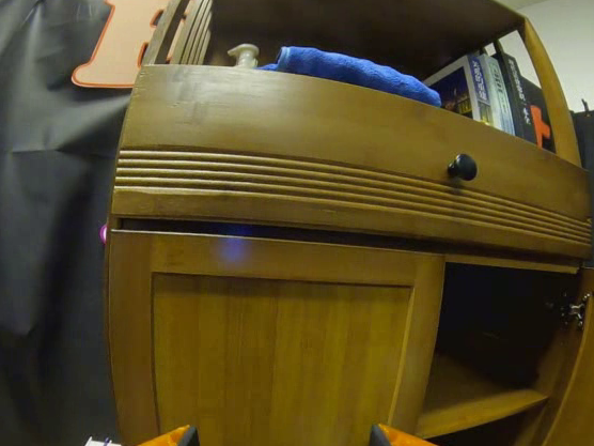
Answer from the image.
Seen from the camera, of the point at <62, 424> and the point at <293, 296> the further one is the point at <62, 424>.
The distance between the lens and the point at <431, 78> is 612 mm.
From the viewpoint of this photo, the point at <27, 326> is 435 mm away.
